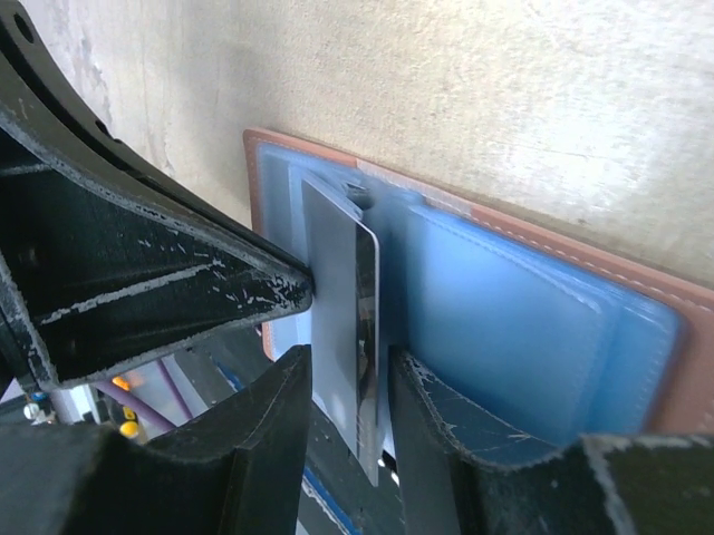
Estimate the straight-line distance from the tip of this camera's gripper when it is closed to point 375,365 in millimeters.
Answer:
11

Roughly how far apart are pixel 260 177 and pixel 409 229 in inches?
2.89

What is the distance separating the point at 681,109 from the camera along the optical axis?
0.076 meters

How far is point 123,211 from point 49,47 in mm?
377

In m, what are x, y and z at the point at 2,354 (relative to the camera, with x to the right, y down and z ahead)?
(-0.096, 0.024, 0.129)

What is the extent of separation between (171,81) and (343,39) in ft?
0.440

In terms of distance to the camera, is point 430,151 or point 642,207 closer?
point 642,207

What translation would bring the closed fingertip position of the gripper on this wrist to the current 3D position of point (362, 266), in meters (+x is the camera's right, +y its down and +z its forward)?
(0.004, -0.028, -0.015)

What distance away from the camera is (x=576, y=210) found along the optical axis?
95mm

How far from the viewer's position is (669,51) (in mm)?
75

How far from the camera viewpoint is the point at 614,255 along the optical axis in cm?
9.2

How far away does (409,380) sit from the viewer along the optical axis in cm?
10.8

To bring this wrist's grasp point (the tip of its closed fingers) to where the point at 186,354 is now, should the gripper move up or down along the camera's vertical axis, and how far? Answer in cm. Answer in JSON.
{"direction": "down", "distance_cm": 3.4}

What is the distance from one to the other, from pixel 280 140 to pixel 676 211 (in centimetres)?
11.9

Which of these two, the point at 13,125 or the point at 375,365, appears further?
the point at 375,365

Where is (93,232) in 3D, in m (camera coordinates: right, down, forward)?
(-0.072, -0.010, 0.132)

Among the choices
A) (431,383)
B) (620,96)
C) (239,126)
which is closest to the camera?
(620,96)

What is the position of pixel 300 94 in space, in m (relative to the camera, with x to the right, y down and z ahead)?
(-0.018, -0.055, 0.153)

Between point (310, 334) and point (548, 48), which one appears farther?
point (310, 334)

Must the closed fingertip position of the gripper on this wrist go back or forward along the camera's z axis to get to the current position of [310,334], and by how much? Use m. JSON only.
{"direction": "forward", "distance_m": 0.029}

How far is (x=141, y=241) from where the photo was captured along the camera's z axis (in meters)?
0.137

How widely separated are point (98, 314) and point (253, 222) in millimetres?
70

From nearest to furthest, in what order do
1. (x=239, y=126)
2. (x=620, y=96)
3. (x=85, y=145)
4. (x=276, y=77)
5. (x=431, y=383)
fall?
(x=620, y=96) → (x=431, y=383) → (x=85, y=145) → (x=276, y=77) → (x=239, y=126)

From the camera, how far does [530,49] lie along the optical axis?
0.091 metres

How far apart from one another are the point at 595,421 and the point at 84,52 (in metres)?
0.378

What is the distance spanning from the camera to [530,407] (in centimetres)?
11.4

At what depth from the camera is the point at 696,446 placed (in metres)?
0.032
